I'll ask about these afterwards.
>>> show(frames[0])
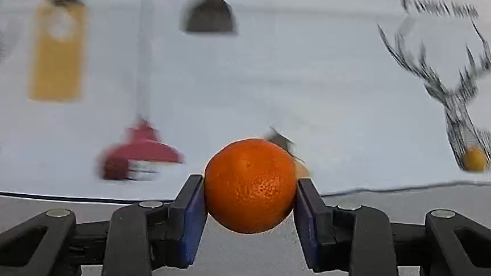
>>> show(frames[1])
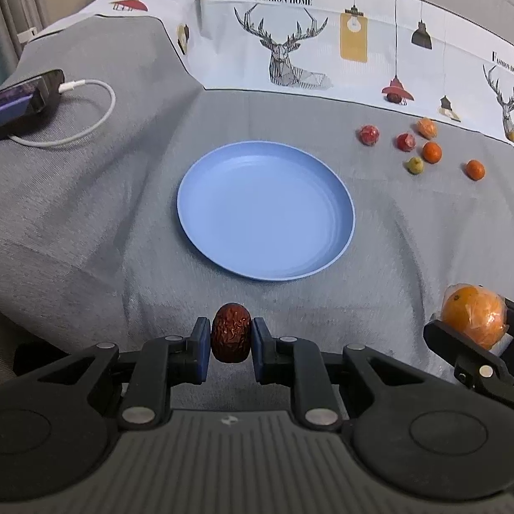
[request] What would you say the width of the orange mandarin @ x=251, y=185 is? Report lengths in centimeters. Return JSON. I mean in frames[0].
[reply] {"result_cm": 2.9}
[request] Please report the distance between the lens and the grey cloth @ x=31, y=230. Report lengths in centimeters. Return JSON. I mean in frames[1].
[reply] {"result_cm": 16.5}
